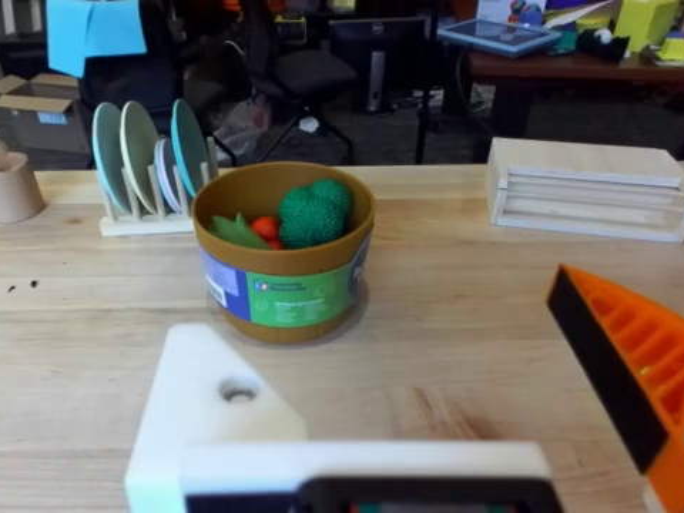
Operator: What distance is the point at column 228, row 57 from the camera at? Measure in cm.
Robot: Around 287.9cm
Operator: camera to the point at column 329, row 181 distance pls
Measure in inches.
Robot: Around 16.6in
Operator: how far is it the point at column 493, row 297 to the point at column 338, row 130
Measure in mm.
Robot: Around 2484mm
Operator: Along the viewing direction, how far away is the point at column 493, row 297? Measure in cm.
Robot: Around 46.2cm
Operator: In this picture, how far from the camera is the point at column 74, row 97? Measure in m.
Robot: Around 2.670m
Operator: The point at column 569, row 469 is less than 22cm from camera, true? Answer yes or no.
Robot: No
